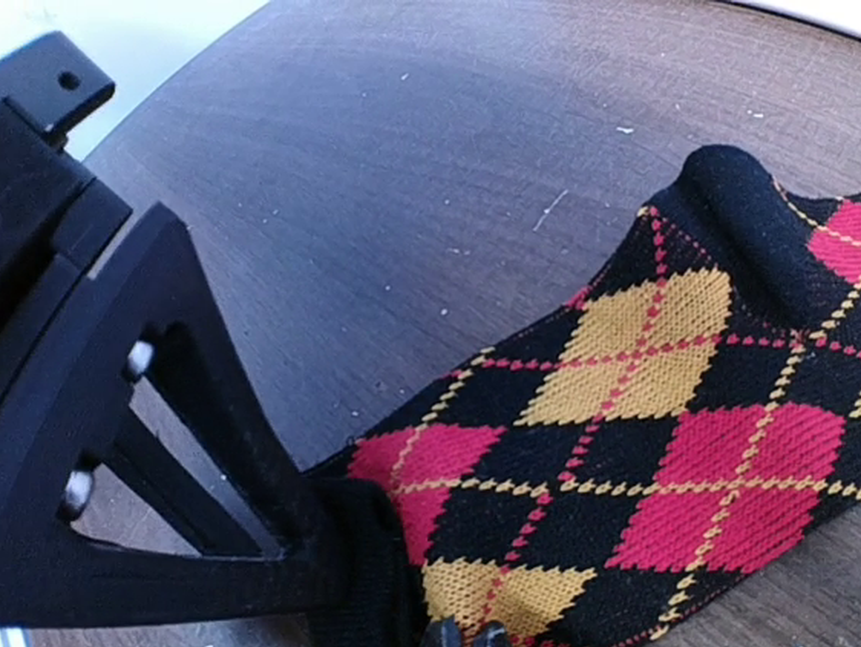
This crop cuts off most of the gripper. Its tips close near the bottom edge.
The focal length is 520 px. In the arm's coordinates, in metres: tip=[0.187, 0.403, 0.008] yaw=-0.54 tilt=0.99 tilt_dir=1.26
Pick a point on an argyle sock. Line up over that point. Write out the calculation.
Argyle sock: at (624, 459)
Where the gripper would land: (476, 643)
Error right in the image ≈ 0.033 m
Error up in the image ≈ 0.034 m
Image right, in the arm's axes = (cos(yaw), sin(yaw)) = (cos(-0.54), sin(-0.54)) = (0.858, -0.514)
Image up, in the arm's axes = (-sin(yaw), cos(yaw)) = (0.514, 0.858)
Move = error right · image right + error up · image up = 0.033 · (0.858, -0.514) + 0.034 · (0.514, 0.858) = (0.046, 0.012) m
Goal = tip + move = (0.187, 0.403) + (0.046, 0.012) = (0.233, 0.415) m
Distance to move = √(0.046² + 0.012²) = 0.048 m
Lined up already (within 0.02 m)? 0.048 ≥ 0.02, so no
